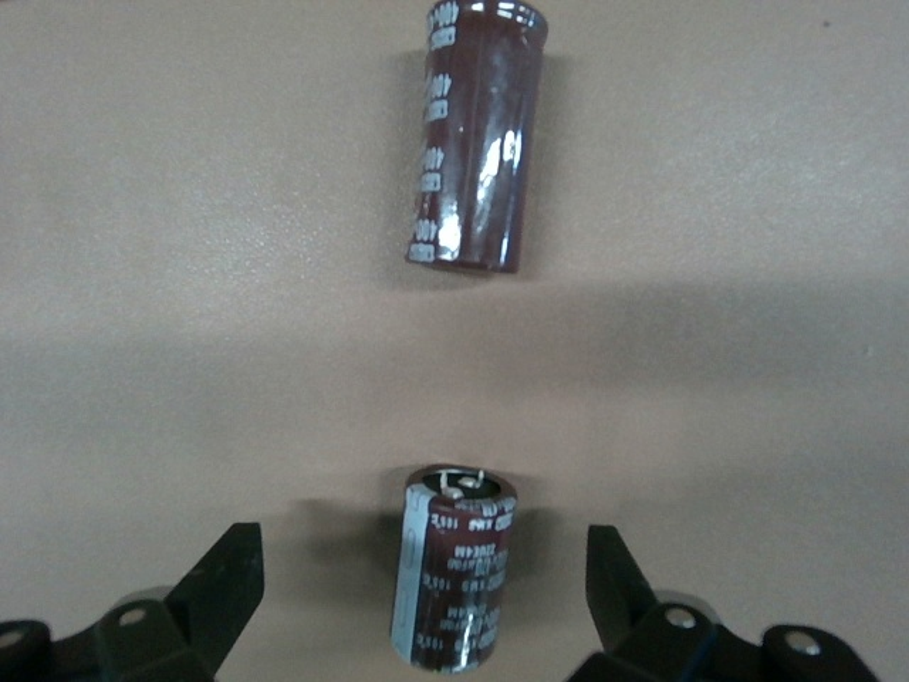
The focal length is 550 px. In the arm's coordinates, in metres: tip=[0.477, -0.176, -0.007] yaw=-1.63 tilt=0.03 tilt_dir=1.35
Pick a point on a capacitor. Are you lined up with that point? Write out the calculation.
Capacitor: pixel (455, 576)
Spot straight below the gripper: (424, 555)
Error right in the image ≈ 0.011 m
Error up in the image ≈ 0.007 m, ignoring height (the point only appears below the landing spot because of the viewpoint)
Image right, in the arm's axes = (cos(yaw), sin(yaw)) = (cos(-1.63), sin(-1.63)) = (-0.059, -0.998)
Image up, in the arm's axes = (-sin(yaw), cos(yaw)) = (0.998, -0.059)
Move = error right × image right + error up × image up = 0.011 × (-0.059, -0.998) + 0.007 × (0.998, -0.059) = (0.006, -0.011) m
Target = tip + move = (0.477, -0.176) + (0.006, -0.011) = (0.483, -0.187) m
Distance to move = √(0.006² + (-0.011)²) = 0.013 m
Lined up (within 0.02 m)? 0.013 < 0.02, so yes
